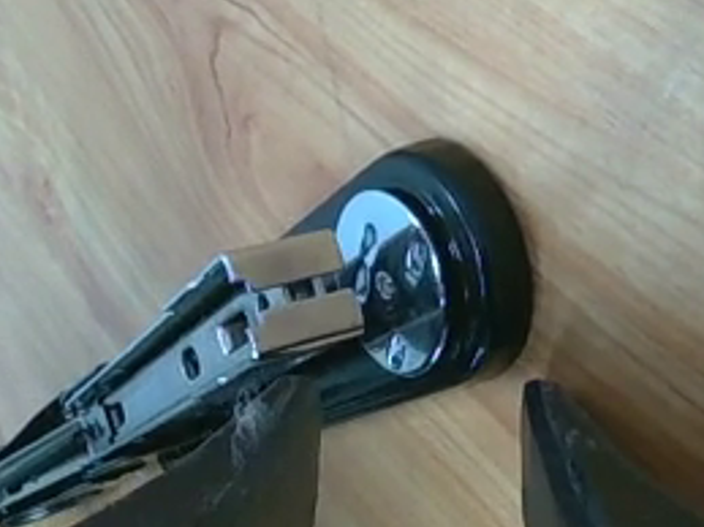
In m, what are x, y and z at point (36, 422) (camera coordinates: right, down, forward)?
(-0.086, 0.044, 0.301)

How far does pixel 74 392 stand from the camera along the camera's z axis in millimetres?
253

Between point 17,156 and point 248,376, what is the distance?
0.20 meters

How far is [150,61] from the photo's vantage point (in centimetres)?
24.0

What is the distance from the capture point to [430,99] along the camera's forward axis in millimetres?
156

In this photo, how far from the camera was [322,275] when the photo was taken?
149 millimetres

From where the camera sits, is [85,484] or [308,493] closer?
[308,493]

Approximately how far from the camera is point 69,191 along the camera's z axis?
309 millimetres

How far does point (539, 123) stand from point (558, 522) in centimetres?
5.7

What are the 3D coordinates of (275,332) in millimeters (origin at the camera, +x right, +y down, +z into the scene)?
(-10, 9, 146)

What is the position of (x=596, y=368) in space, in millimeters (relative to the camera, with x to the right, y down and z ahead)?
(33, 14, 139)

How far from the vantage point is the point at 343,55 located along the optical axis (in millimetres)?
174

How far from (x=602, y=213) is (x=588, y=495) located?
0.04 m

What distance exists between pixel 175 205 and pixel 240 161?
0.127ft

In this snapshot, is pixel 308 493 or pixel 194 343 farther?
pixel 194 343

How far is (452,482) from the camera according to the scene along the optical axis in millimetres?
175

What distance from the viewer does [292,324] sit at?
0.15m

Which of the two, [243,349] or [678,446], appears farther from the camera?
[243,349]

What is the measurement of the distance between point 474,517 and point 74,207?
0.581 ft

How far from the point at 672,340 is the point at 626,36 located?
37mm

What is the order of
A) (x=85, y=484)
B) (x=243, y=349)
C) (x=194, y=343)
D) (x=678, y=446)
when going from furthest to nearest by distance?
(x=85, y=484) → (x=194, y=343) → (x=243, y=349) → (x=678, y=446)

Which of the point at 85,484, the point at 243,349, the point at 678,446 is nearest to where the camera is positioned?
the point at 678,446

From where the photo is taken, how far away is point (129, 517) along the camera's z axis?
0.316 feet
